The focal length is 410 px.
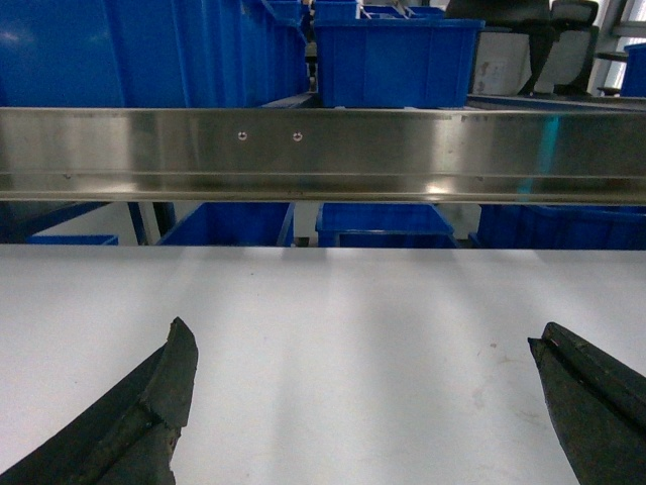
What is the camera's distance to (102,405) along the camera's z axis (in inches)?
2.83

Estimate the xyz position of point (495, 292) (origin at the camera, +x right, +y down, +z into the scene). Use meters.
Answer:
(0.181, 0.045, 0.462)

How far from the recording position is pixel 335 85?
2.826 ft

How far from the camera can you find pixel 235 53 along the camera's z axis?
0.49m

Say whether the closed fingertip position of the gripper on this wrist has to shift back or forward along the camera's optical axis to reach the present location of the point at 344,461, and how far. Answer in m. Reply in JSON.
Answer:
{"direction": "forward", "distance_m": 0.187}

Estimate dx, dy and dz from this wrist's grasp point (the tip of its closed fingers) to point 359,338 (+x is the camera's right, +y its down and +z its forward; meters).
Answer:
(0.015, 0.060, 0.293)

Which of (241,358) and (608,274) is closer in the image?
(241,358)

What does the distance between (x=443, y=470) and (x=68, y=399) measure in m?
0.30

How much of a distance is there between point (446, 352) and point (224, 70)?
1.202 feet

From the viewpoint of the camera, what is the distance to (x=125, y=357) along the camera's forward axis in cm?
36.7

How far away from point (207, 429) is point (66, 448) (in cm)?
26.7

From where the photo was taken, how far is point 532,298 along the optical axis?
0.45 metres

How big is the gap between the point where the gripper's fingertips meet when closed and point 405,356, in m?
0.29

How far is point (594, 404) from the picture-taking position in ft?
0.27

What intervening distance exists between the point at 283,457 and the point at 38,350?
0.26 metres

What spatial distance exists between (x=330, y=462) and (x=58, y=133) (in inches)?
15.92

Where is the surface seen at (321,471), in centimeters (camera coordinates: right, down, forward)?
(-0.9, 15.0, 27.9)

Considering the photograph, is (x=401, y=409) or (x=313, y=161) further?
(x=313, y=161)

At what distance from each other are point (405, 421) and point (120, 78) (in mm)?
414

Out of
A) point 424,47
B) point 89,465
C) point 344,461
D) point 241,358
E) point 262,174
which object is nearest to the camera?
point 89,465

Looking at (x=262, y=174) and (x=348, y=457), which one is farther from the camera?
(x=262, y=174)

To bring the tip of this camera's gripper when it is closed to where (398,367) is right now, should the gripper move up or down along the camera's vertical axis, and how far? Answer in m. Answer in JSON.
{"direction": "down", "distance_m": 0.079}

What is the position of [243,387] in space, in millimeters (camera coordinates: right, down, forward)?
(-76, 112, 339)

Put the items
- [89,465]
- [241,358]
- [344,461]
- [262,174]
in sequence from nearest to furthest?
[89,465] < [344,461] < [241,358] < [262,174]

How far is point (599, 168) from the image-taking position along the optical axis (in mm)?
450

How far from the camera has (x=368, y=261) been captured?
50.9 cm

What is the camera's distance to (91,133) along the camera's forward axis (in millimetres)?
409
